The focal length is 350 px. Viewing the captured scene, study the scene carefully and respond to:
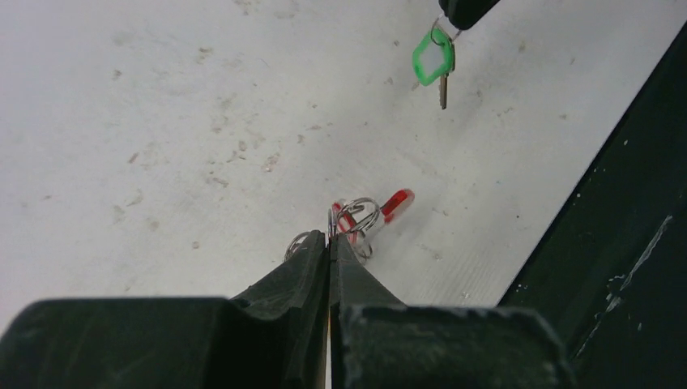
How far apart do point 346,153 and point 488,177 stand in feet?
0.401

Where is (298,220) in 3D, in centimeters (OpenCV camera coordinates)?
(-3.8, 1.9, 30.9)

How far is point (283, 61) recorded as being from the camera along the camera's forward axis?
0.331 m

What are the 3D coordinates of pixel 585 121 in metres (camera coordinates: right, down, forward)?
(0.202, -0.064, 0.287)

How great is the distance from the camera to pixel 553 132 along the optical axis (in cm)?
28.9

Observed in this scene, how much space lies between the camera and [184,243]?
0.320m

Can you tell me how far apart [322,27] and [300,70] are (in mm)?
47

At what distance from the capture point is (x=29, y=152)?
356 mm

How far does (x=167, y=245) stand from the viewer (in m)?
0.322

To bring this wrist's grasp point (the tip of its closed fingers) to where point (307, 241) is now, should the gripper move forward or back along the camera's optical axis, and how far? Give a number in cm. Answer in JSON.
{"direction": "back", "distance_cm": 2.0}

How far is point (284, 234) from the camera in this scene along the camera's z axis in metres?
0.309

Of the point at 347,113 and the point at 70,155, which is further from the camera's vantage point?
the point at 70,155

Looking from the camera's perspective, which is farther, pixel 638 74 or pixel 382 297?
pixel 638 74

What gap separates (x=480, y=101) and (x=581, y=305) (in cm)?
18.2

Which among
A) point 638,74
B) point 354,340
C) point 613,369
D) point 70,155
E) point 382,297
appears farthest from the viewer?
point 70,155

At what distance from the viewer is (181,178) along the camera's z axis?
329 mm

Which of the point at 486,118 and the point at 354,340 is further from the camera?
the point at 486,118

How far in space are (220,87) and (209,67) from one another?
2.5cm

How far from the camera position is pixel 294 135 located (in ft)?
1.048

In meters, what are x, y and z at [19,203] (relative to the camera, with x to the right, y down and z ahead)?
(-0.325, 0.004, 0.350)

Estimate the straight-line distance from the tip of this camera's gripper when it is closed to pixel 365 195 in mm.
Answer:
157

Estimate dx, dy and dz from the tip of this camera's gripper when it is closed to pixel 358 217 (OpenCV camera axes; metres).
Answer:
(0.020, -0.001, 0.154)

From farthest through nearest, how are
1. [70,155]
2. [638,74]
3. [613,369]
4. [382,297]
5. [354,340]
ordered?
1. [70,155]
2. [638,74]
3. [613,369]
4. [382,297]
5. [354,340]

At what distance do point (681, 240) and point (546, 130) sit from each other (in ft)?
0.419

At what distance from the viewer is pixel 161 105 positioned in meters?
0.343

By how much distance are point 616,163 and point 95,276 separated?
0.469 m

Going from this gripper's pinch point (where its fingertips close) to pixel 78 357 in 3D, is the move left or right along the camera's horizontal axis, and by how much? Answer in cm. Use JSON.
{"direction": "left", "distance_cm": 1.8}
